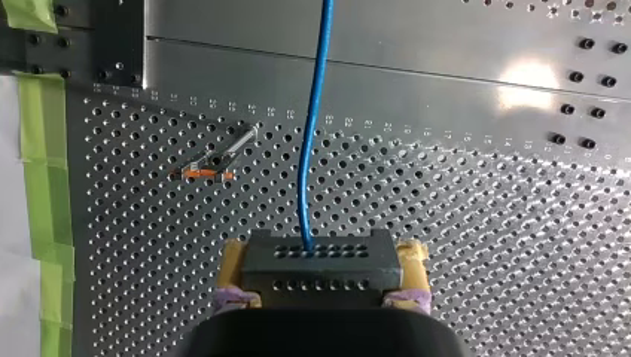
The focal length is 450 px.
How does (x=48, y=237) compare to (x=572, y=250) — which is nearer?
(x=572, y=250)

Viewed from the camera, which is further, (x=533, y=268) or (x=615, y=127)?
(x=533, y=268)

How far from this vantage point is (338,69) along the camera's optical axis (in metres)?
0.438

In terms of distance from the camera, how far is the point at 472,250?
48.8 cm

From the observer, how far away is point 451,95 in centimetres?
43.9

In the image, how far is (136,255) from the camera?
0.518 metres

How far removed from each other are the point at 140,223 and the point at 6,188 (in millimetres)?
154

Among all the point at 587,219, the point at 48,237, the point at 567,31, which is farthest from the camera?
the point at 48,237

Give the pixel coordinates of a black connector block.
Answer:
[320, 272]

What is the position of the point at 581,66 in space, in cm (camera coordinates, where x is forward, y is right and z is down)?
(42.3, 24.8, -11.7)

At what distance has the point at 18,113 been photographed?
473 mm

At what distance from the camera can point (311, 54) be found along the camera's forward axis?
435 mm

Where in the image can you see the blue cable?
(307,149)

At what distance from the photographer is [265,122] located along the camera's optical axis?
0.459 m

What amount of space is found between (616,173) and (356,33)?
0.972ft

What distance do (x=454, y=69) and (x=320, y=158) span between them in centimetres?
15.7

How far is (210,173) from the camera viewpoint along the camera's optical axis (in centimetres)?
30.4

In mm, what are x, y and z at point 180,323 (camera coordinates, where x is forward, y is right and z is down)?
(540, -164, 159)

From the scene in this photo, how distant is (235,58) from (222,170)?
17.5 cm
